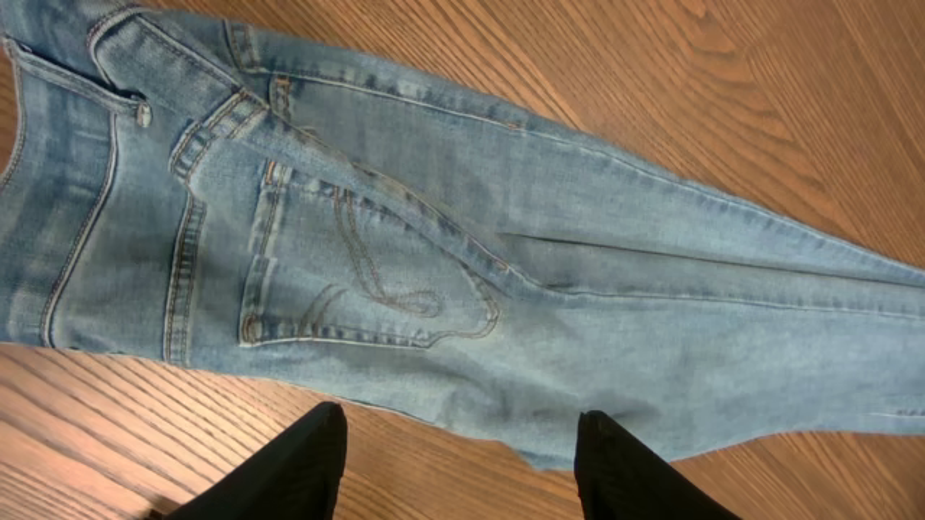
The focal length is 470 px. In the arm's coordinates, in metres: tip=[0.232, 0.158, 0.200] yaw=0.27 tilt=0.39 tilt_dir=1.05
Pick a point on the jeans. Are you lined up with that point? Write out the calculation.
Jeans: pixel (297, 217)
Spot straight below the gripper: (369, 260)
Offset right in the picture ≈ -0.038 m
Offset up in the picture ≈ 0.026 m
Picture right, in the arm's axes = (cos(yaw), sin(yaw)) = (cos(0.27), sin(0.27)) = (0.964, 0.267)
Picture up, in the arm's axes = (-sin(yaw), cos(yaw)) = (-0.267, 0.964)
Move = offset right · picture right + offset up · picture up = -0.038 · (0.964, 0.267) + 0.026 · (-0.267, 0.964) = (-0.044, 0.015) m
Target = tip + move = (0.232, 0.158) + (-0.044, 0.015) = (0.188, 0.173) m
Distance to move = √((-0.044)² + 0.015²) = 0.046 m
Lined up (within 0.02 m)? 0.046 ≥ 0.02, so no
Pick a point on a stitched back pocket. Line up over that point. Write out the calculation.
Stitched back pocket: pixel (351, 282)
Spot straight below the gripper: (369, 260)
Offset right in the picture ≈ -0.011 m
Offset up in the picture ≈ -0.013 m
Picture right, in the arm's axes = (cos(yaw), sin(yaw)) = (cos(0.27), sin(0.27)) = (0.964, 0.267)
Picture up, in the arm's axes = (-sin(yaw), cos(yaw)) = (-0.267, 0.964)
Move = offset right · picture right + offset up · picture up = -0.011 · (0.964, 0.267) + (-0.013) · (-0.267, 0.964) = (-0.007, -0.015) m
Target = tip + move = (0.232, 0.158) + (-0.007, -0.015) = (0.225, 0.143) m
Distance to move = √((-0.007)² + (-0.015)²) = 0.017 m
Lined up to begin with (within 0.02 m)? 0.017 < 0.02, so yes
